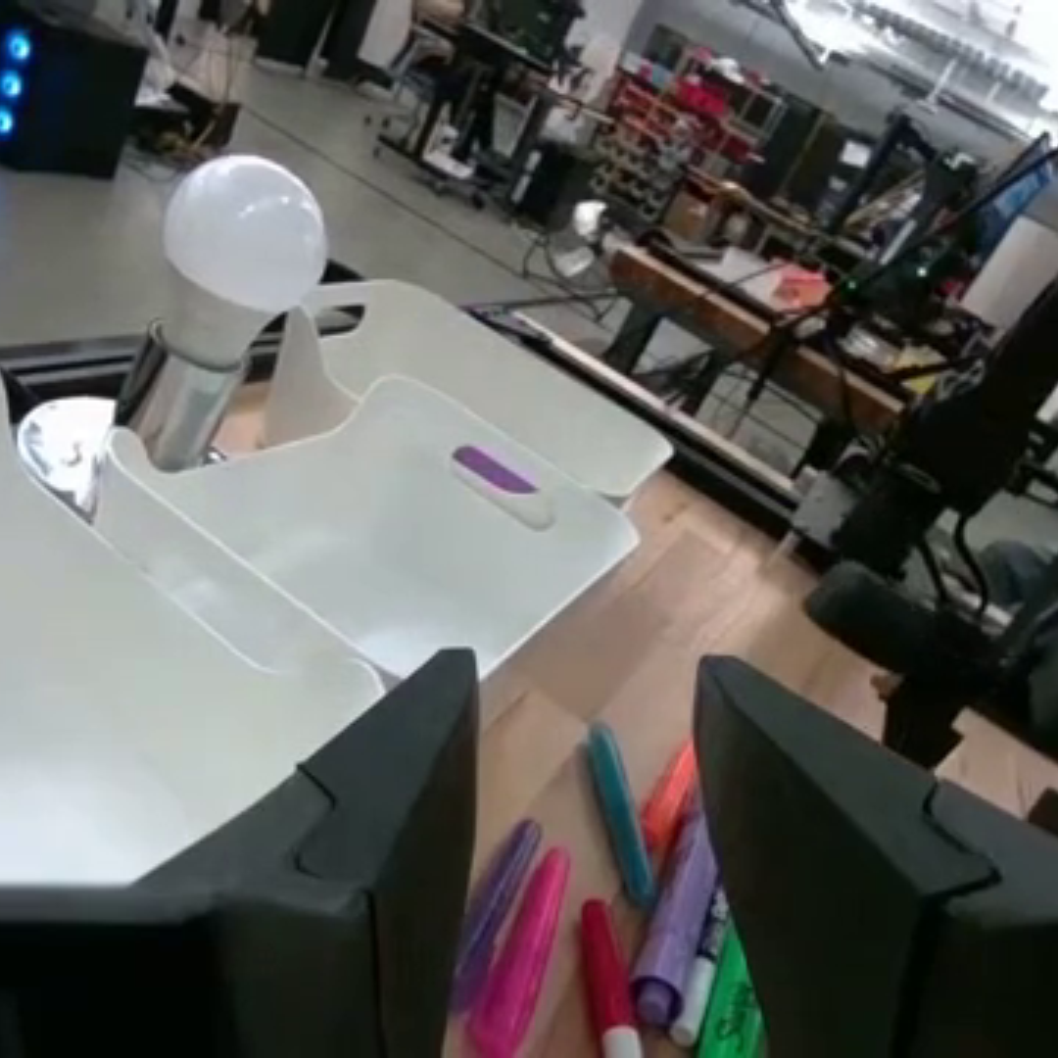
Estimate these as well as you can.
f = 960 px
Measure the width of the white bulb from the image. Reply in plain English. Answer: The width of the white bulb is 5.5 centimeters.
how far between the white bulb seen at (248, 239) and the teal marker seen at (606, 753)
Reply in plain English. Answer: distance from the white bulb seen at (248, 239) to the teal marker seen at (606, 753) is roughly 24.2 centimeters
